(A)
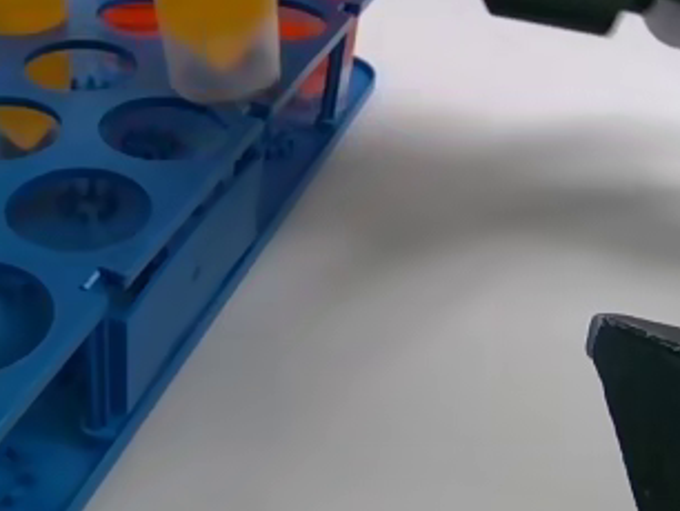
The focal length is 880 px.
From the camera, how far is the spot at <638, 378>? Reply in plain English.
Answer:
0.096 m or so.
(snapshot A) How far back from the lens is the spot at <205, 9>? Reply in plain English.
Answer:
I'd say 0.200 m.
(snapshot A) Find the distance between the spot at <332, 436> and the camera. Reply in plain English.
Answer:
Estimated at 0.187 m.
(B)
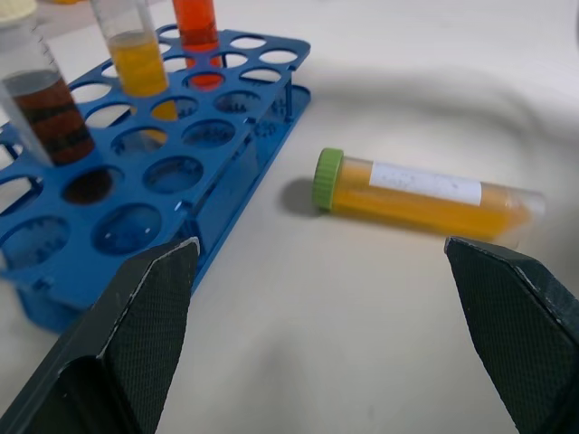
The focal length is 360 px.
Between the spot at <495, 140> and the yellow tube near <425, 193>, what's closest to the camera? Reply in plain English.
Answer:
That's the yellow tube near <425, 193>.
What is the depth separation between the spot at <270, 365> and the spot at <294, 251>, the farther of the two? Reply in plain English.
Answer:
Roughly 0.042 m.
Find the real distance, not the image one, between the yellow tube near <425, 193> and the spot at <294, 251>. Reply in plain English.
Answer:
Around 0.077 m.
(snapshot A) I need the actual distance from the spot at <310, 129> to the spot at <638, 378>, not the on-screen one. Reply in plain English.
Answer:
I get 0.192 m.
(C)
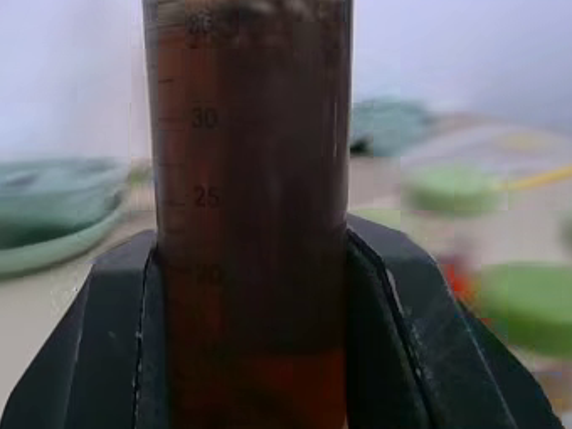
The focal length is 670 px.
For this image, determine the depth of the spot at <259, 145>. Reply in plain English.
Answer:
The spot at <259, 145> sits about 0.076 m away.
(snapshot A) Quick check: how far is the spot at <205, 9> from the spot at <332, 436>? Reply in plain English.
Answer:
It comes to 0.100 m.
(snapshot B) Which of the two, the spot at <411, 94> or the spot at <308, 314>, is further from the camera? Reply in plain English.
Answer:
The spot at <411, 94> is more distant.
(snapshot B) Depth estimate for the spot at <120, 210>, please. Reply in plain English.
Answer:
About 0.162 m.
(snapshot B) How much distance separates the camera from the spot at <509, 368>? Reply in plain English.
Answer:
Maybe 0.072 m.
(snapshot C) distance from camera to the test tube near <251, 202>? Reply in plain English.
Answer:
It's 0.078 m away.
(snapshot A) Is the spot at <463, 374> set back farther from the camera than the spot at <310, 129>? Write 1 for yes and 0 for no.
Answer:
0
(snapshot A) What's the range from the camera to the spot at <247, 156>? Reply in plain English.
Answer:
Maybe 0.209 m.
